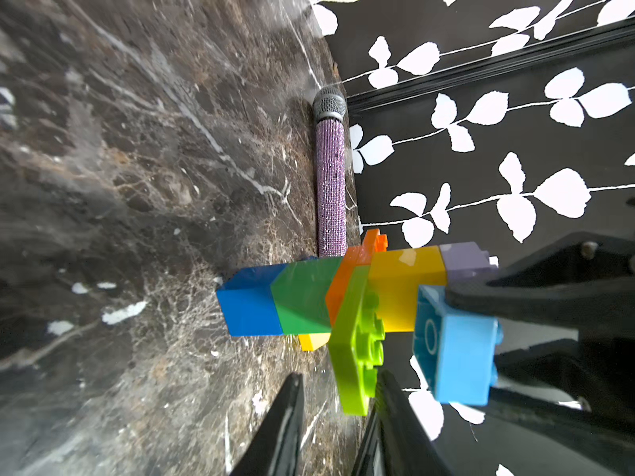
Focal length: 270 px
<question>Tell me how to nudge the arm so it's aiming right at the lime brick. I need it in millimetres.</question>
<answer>Right 8 millimetres, up 2 millimetres</answer>
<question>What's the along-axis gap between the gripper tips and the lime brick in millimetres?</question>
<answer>13 millimetres</answer>
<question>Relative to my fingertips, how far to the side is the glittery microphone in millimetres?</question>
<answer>Left 5 millimetres</answer>
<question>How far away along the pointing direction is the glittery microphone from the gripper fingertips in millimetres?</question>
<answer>280 millimetres</answer>
